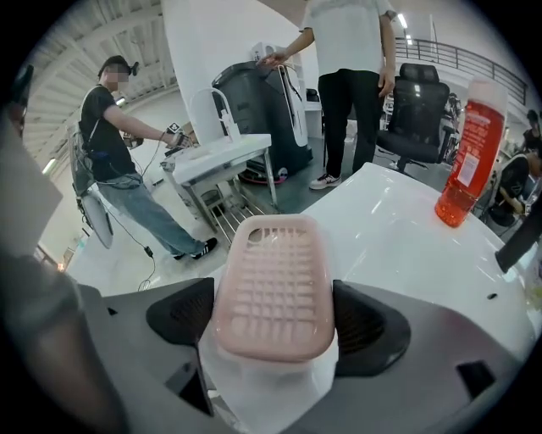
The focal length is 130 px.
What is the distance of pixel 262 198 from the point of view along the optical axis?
100.2cm

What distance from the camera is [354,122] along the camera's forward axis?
90.1cm

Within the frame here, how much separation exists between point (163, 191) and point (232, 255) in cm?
339.0

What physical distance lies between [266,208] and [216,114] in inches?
39.18

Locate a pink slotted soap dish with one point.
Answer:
(271, 288)

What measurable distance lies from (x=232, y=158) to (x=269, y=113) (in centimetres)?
63.2

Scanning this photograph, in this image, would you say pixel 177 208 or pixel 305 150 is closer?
pixel 305 150

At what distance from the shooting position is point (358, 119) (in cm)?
54.1

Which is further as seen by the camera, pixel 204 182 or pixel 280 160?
pixel 280 160

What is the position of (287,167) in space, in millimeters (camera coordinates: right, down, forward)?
(142, -474, 1146)

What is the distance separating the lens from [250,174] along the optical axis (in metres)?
1.217

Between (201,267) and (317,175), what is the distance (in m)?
1.326

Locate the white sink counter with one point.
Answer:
(398, 247)

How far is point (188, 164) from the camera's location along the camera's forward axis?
0.477 m

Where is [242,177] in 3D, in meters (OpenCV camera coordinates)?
(-0.307, -0.418, 1.269)

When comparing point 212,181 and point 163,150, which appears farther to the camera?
point 163,150

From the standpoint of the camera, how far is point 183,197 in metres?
1.211

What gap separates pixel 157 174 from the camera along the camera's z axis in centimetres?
272.6

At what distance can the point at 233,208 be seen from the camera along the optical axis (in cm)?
126.6
